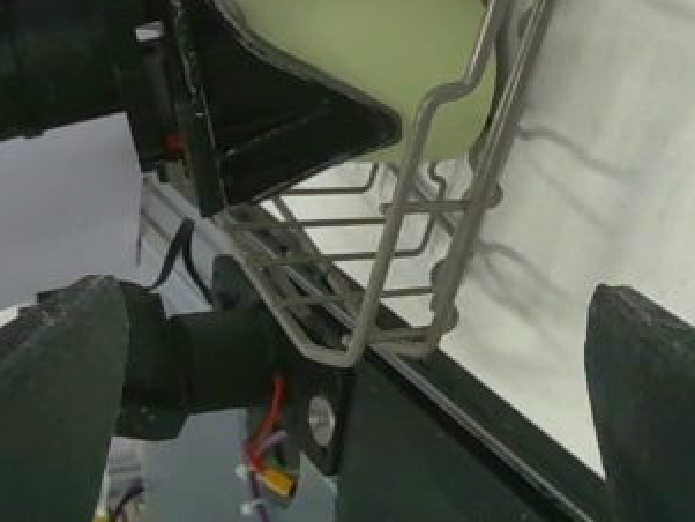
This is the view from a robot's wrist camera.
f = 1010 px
| point x=58, y=79 vs point x=257, y=479 farther | Point x=257, y=479 |
| point x=227, y=479 range from camera | 75.2 cm |
| camera-to-point x=305, y=26 distance | 37.5 cm |
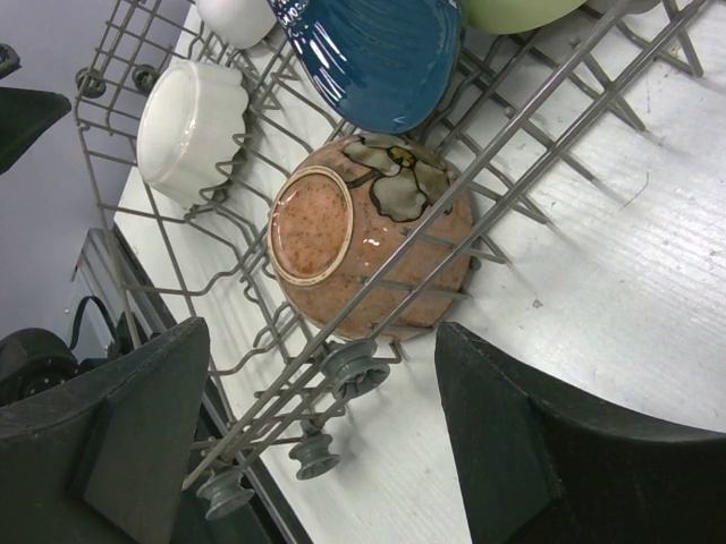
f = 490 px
| point x=684, y=342 vs point x=243, y=40 farther | Point x=243, y=40 |
| point x=98, y=66 range from camera | 57.0 cm |
| camera-to-point x=535, y=308 distance | 25.7 cm |
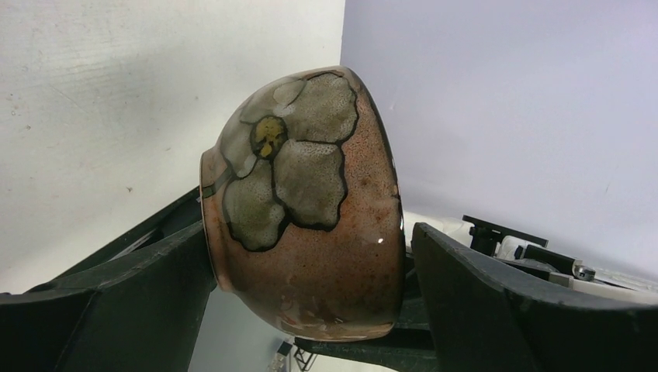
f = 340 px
| point x=204, y=325 vs point x=455, y=353 farther | Point x=204, y=325 |
| point x=449, y=338 range from camera | 10.3 cm |
| camera-to-point x=116, y=195 distance | 27.6 cm |
